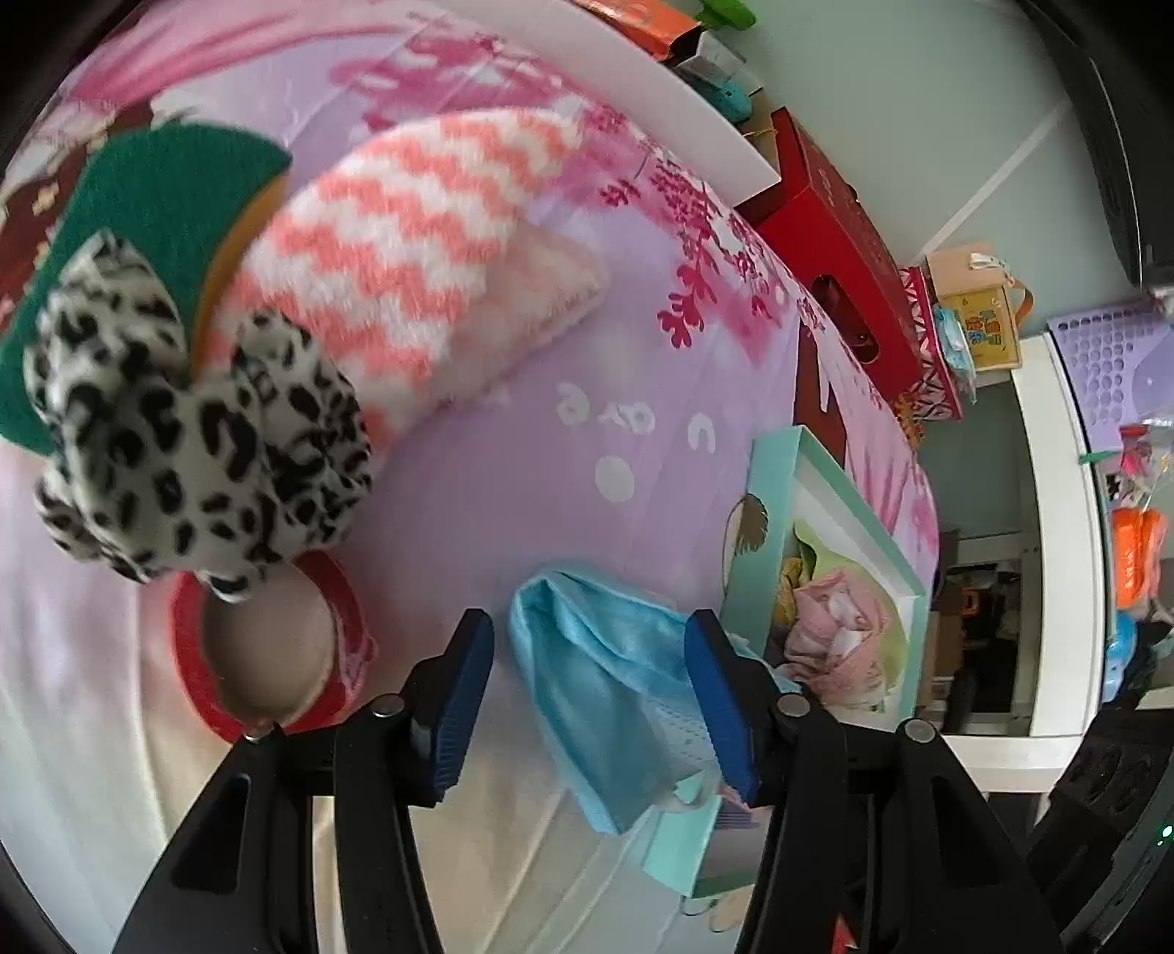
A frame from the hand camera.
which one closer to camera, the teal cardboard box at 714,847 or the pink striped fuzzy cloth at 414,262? pink striped fuzzy cloth
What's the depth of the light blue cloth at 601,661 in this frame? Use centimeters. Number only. 12.2
